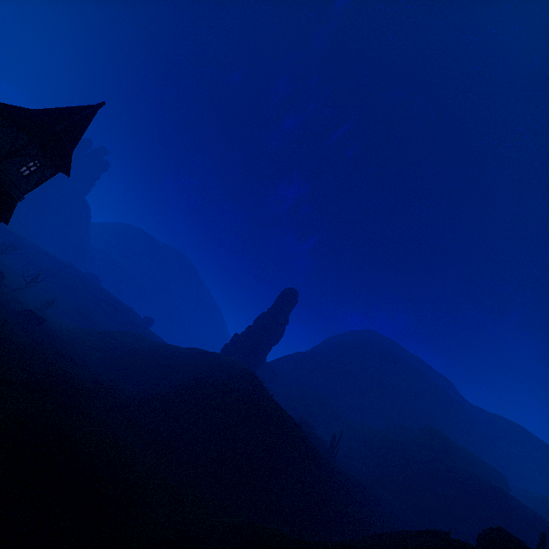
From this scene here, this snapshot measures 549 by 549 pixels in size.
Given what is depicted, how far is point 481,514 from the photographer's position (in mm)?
40312

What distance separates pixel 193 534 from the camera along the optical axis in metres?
15.9

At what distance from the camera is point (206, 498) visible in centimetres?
2267

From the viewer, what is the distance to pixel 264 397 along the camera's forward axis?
39250mm

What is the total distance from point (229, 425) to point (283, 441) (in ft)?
22.5

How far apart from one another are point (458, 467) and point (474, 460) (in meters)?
11.8

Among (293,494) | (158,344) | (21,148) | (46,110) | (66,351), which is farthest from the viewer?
(158,344)

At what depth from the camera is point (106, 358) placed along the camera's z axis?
4959cm

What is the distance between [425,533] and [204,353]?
4510 centimetres

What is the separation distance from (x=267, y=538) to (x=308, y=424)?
44404 millimetres

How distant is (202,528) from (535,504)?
76.4 metres

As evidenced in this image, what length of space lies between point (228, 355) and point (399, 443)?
3941 cm

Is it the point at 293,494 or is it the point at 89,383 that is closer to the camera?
the point at 293,494

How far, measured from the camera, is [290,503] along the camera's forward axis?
89.3 ft

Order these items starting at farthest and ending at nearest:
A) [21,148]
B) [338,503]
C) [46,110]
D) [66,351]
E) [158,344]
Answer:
[158,344]
[66,351]
[338,503]
[46,110]
[21,148]

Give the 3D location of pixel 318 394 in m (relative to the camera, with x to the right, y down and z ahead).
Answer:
(12.83, 34.77, 79.75)

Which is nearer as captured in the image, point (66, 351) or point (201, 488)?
point (201, 488)

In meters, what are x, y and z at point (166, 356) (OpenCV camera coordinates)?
(-21.88, 16.65, 55.78)

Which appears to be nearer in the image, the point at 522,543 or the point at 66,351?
the point at 522,543

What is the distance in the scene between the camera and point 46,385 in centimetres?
2289

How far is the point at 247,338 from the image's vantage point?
241ft

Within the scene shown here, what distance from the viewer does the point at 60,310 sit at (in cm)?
7062

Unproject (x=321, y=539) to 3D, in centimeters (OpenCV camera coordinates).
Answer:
(457, 2595, 2683)
